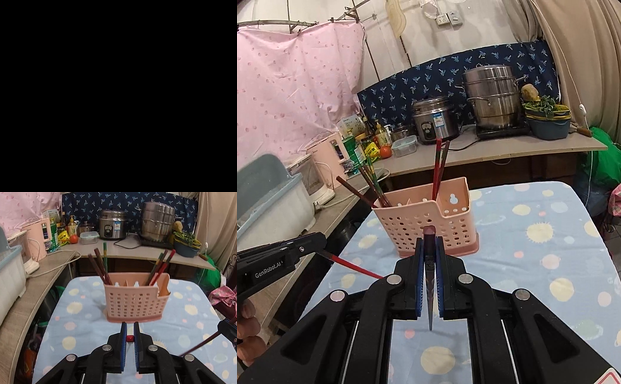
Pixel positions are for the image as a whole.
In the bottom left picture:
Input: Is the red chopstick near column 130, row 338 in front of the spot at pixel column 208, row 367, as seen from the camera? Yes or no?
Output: yes
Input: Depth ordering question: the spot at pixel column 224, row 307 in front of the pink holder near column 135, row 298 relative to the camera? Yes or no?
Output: no
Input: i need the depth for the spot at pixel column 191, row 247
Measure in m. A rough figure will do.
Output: 0.71
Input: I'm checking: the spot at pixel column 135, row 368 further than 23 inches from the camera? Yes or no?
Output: no
